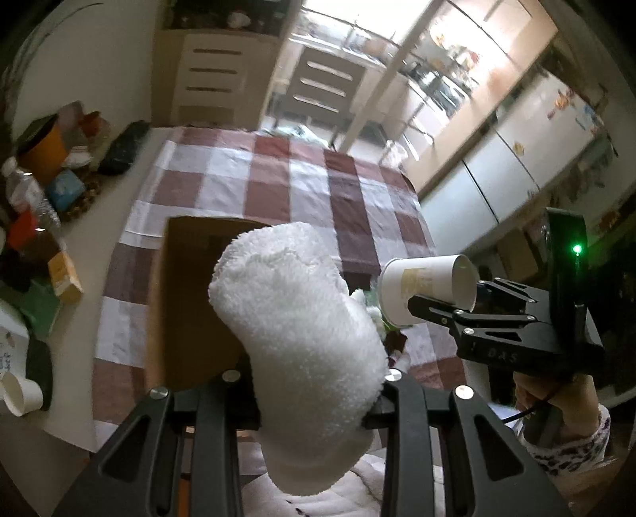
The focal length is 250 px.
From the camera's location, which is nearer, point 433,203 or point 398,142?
point 433,203

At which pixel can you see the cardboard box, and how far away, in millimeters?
(190, 302), 356 millimeters

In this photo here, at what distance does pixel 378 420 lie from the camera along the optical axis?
72 mm

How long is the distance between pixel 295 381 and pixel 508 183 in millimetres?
1677

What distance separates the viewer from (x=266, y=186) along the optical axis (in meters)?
0.543

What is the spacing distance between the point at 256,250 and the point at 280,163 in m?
0.568

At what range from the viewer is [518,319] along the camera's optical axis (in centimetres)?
12.6

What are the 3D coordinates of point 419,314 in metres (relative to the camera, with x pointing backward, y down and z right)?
(-0.181, 0.038, 0.085)

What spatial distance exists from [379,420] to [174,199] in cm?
52.5

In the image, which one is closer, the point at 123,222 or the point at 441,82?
the point at 123,222

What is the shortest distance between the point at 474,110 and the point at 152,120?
2.116 m

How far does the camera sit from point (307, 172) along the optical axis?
613 mm

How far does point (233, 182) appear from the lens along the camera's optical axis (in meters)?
0.515

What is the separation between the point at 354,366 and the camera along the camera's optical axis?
76mm

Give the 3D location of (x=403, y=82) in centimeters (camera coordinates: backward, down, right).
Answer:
(-196.2, -200.7, 98.7)

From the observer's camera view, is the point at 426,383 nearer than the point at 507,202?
Yes

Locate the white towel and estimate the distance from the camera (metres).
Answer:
(294, 318), 0.079 metres

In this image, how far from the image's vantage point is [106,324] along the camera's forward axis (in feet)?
0.960

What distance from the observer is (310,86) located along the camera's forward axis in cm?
102.6
